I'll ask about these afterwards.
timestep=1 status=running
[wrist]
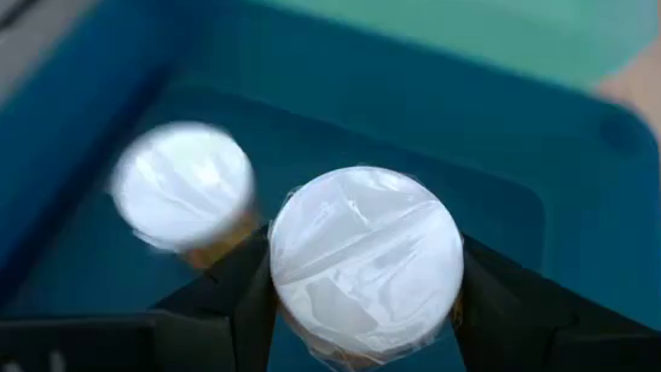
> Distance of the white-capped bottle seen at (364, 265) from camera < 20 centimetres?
Yes
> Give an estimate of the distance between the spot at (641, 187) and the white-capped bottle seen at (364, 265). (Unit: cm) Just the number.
14.1
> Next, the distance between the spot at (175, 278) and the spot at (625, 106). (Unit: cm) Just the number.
21.9
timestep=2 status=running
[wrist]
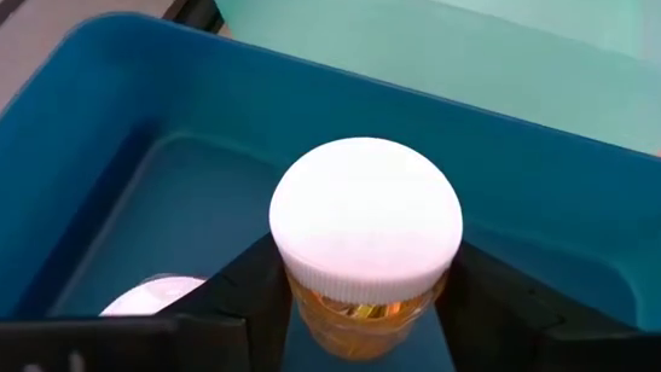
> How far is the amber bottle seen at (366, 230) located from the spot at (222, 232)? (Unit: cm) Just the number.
10.7
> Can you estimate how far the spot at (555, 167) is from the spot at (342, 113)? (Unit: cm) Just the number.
8.3
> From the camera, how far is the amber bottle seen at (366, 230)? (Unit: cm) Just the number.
8.3
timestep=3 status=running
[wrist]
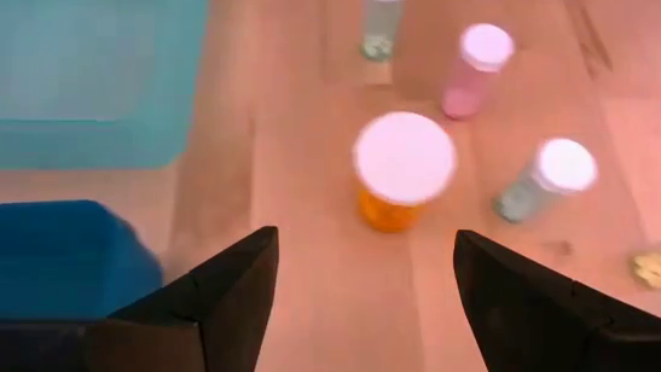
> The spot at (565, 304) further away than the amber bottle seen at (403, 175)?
No
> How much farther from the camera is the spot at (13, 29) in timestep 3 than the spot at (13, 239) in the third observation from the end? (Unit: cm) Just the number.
12.0
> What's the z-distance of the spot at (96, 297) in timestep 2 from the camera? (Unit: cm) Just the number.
15.8
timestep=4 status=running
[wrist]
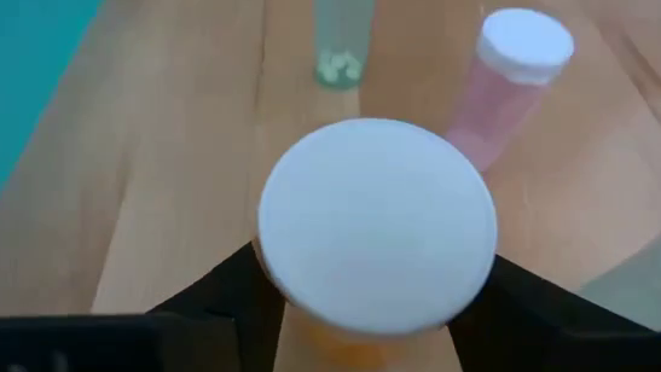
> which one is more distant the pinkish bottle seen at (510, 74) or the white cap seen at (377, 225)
pinkish bottle
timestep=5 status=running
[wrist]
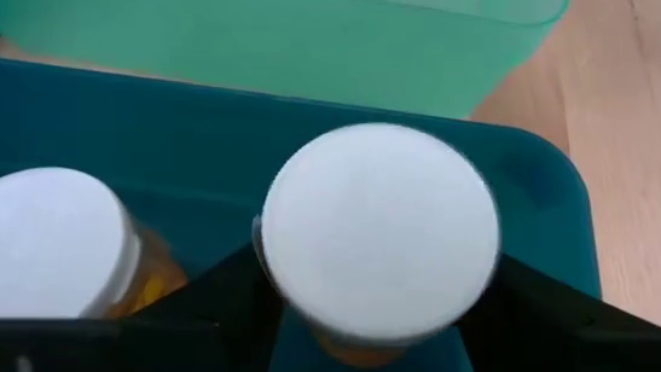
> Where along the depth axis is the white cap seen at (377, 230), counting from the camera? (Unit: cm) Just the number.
6.9
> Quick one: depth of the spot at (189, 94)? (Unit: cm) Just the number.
11.1
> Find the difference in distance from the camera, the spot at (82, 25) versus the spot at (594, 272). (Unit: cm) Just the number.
6.8
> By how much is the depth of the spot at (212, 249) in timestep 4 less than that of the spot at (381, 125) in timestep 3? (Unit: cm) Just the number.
4.2
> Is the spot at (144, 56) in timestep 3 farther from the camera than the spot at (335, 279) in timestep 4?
Yes
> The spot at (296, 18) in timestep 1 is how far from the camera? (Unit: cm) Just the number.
18.4
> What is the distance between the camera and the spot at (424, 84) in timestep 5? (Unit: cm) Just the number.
16.2
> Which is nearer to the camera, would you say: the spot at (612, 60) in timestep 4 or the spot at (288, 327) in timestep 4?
spot at (288, 327) in timestep 4
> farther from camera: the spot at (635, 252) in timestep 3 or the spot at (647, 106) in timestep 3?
spot at (647, 106) in timestep 3
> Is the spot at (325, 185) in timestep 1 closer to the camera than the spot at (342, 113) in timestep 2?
Yes
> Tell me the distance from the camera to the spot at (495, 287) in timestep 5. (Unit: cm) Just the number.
7.6
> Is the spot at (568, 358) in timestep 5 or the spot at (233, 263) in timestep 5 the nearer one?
spot at (568, 358) in timestep 5
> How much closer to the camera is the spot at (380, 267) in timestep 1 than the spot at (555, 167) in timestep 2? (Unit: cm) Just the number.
5.6
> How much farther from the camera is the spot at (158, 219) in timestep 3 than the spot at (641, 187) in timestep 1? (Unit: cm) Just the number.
7.6
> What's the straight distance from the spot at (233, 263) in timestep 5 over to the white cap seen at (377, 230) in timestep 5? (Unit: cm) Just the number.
3.2
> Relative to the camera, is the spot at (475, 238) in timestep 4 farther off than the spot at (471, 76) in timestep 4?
No
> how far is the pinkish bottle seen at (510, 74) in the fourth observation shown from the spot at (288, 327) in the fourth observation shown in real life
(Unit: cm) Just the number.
10.6
